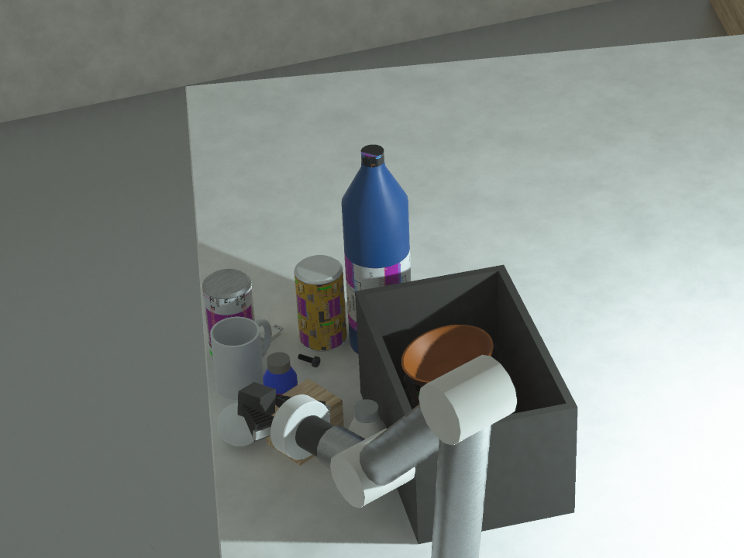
Comparing point (x=124, y=71) and point (x=442, y=355), the more distant object is point (x=124, y=71).
The scene depth at the bottle at (x=373, y=232) is 2.5 m.
The ball at (x=234, y=427) is at a depth of 2.5 m.
In this image, the depth of the mug at (x=239, y=353) is roughly 2.6 m.
From the viewpoint of this photo, the bolt at (x=310, y=359) is 2.7 m away.
Point (x=519, y=386) sits 2.5 m from the camera.
The picture puts point (x=291, y=194) at a depth of 3.0 m.
Point (x=36, y=82) lies at roughly 4.8 m from the camera.
